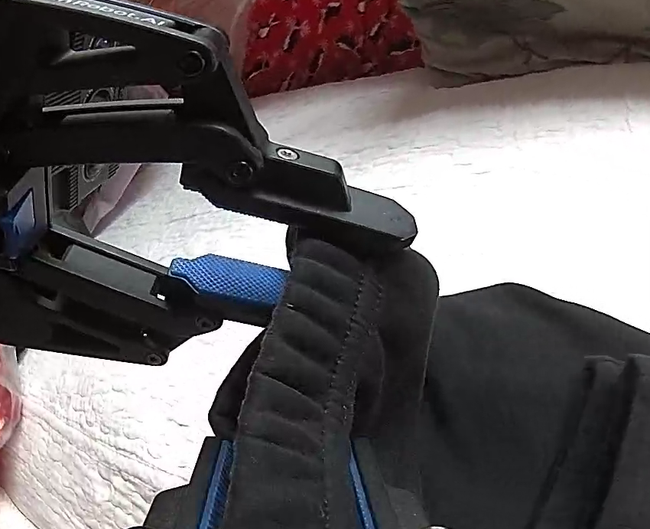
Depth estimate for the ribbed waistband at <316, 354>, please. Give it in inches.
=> 4.4 inches
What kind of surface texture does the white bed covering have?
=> A quilted, wrinkled texture
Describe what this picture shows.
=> A black robotic gripper with blue pads is holding the gathered edge of a black garment above a white bed cover, with another blue-padded gripper at the bottom and cushions in the background.
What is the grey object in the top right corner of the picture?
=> It looks like a grey pillow or cushion.
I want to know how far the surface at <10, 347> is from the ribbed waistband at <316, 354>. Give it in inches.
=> 19.5 inches
